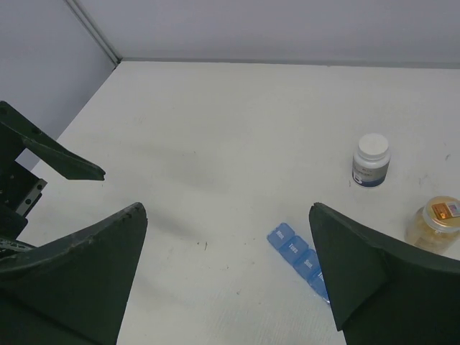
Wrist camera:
Should the TCP slide left or right to align with the small bottle at pixel (x=371, y=157)? Format: JSON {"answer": "right"}
How deep is the small bottle at pixel (x=371, y=157) relative to the fingertips, in the gripper's pointing direction (cm)? Format: JSON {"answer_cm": 18.3}
What's the z-distance of the narrow translucent-blue plastic pill organizer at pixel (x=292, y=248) from the camera (cm)? Format: JSON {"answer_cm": 41.5}
Give the horizontal offset in the image from the fingertips to the narrow translucent-blue plastic pill organizer. Measure in cm. Format: JSON Use signs: + is right. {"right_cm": 9.3}
Left or right: where is the pill bottle at pixel (x=433, y=229) relative to the jaws? Format: JSON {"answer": "right"}
What is the depth gap between the gripper fingertips and the pill bottle at pixel (x=433, y=229), along the approach direction only (cm)? Format: JSON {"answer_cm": 7.4}
